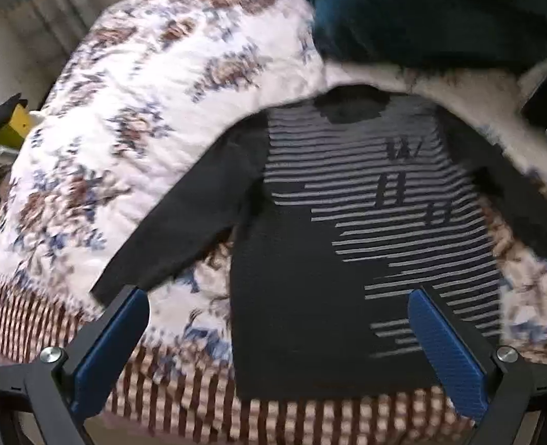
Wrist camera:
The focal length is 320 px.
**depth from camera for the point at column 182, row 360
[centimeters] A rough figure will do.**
50

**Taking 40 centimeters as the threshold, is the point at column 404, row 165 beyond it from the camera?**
Yes

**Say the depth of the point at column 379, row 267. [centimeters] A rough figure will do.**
49

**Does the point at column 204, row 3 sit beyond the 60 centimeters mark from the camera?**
Yes

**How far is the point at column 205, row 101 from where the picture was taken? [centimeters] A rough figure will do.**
74

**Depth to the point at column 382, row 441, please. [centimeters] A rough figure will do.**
37

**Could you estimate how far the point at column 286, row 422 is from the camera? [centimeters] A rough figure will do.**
42

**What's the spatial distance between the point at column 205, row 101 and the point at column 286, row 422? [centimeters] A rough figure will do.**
72

